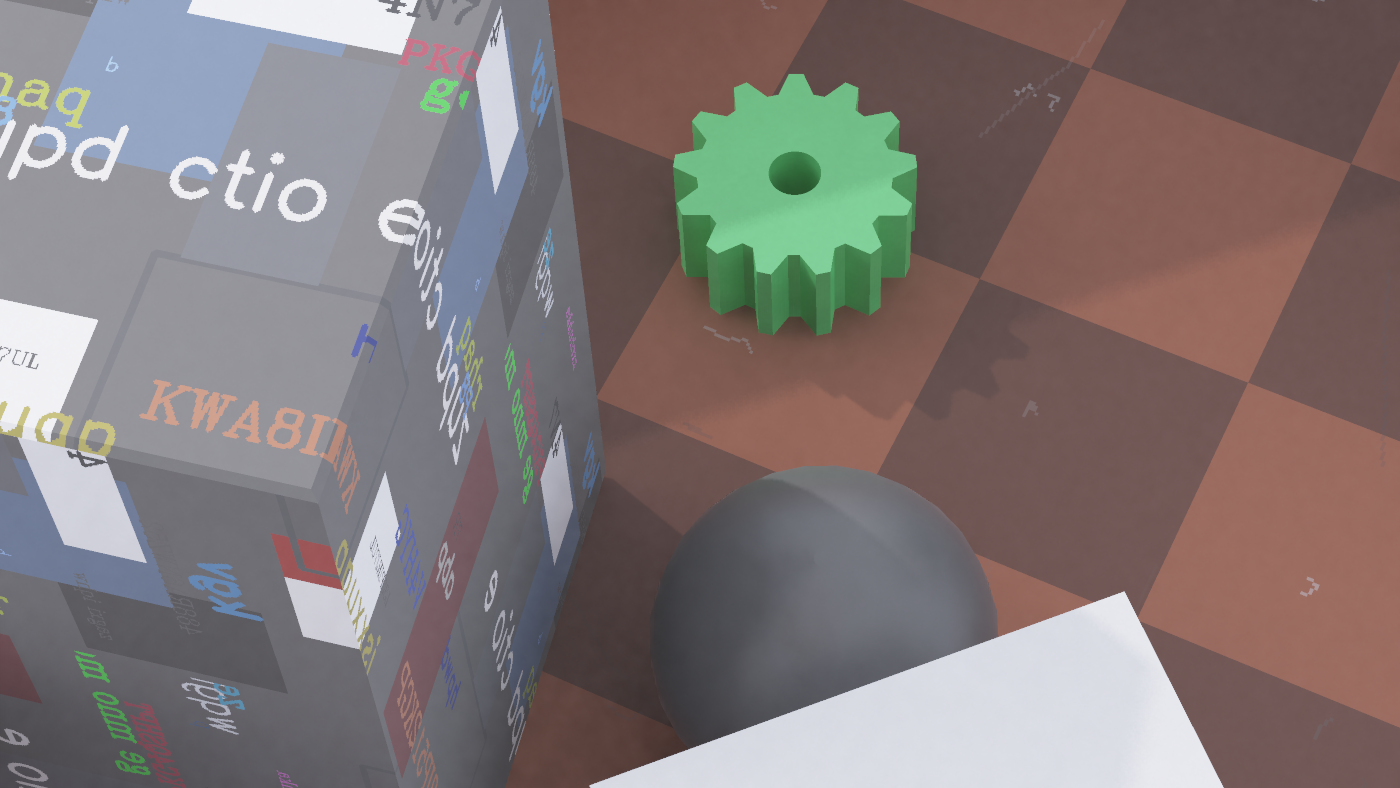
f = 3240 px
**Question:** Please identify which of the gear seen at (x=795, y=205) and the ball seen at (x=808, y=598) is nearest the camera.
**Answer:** the ball

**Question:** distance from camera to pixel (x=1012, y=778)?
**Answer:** approximately 32.0 cm

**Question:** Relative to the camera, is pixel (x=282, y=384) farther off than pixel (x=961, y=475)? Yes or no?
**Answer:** no

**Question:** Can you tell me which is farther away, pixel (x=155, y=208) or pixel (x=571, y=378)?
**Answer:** pixel (x=571, y=378)

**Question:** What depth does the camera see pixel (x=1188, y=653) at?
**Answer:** approximately 39.0 cm

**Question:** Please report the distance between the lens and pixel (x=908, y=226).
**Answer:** approximately 40.9 cm

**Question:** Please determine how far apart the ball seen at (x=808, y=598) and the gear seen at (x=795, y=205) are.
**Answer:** approximately 7.2 cm

